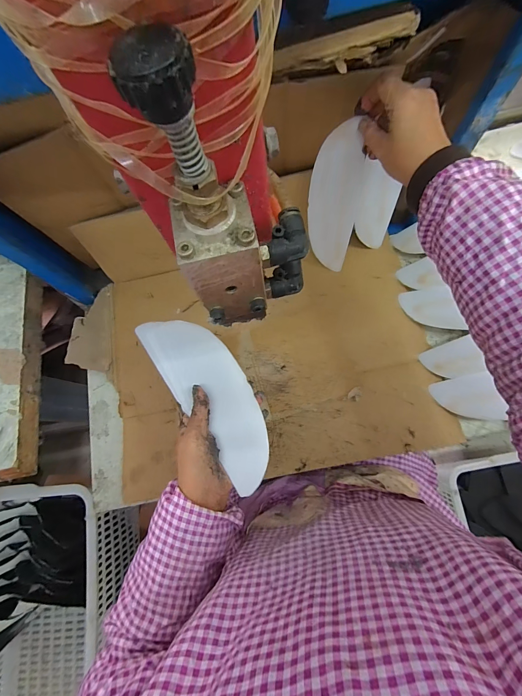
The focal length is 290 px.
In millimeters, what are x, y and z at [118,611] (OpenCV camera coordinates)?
(-149, 275, 302)

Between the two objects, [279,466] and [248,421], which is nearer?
[248,421]

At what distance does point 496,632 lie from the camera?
6.43 inches

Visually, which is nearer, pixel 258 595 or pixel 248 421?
pixel 258 595

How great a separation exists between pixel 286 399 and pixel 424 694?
33.9 cm

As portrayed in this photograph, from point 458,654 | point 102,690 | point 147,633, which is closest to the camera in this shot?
point 458,654

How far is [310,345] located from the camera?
486 mm

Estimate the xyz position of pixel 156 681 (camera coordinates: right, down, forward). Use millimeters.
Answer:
(-72, 228, 199)

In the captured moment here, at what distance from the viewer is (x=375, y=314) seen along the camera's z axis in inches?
19.37

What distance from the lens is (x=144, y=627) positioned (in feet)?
0.942

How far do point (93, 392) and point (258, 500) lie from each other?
34.4 cm

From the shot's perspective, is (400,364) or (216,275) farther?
(400,364)

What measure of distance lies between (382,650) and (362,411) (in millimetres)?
312

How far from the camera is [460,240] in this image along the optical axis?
25.9 centimetres

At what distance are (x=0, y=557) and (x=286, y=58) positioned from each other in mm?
960

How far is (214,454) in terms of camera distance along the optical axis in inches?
12.38

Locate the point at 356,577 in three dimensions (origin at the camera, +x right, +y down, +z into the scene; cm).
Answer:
(7.4, 17.8, 22.5)

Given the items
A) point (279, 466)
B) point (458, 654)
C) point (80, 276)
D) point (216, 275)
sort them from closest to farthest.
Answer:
point (216, 275) < point (458, 654) < point (279, 466) < point (80, 276)

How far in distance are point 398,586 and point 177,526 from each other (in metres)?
0.203

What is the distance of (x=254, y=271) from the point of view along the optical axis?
13.4cm

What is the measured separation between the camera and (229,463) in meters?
0.331

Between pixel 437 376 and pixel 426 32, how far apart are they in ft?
1.381

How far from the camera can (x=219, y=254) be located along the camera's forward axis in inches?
4.62
